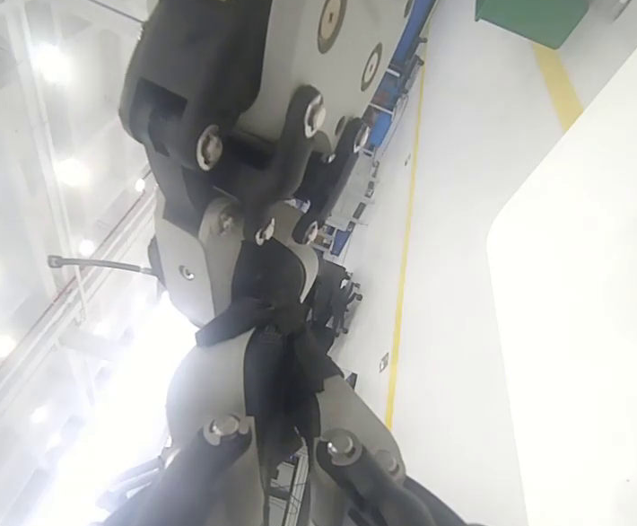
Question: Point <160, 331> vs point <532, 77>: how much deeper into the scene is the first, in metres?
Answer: 7.45

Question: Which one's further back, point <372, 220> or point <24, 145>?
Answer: point <24, 145>

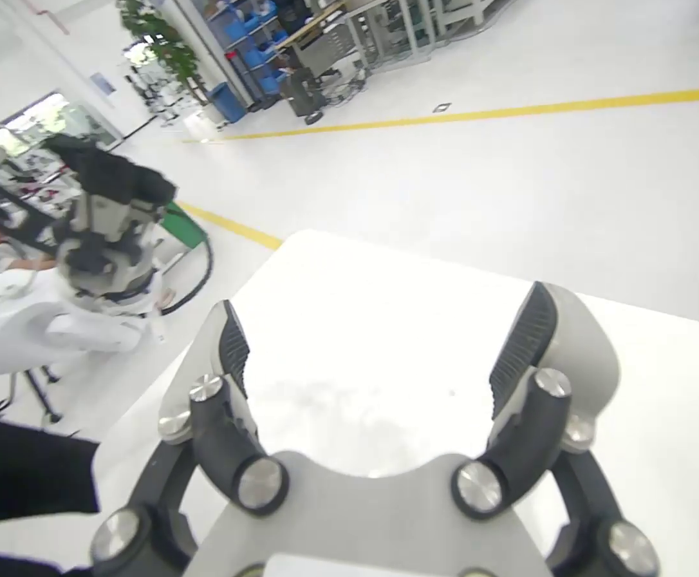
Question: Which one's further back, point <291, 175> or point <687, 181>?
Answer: point <291, 175>

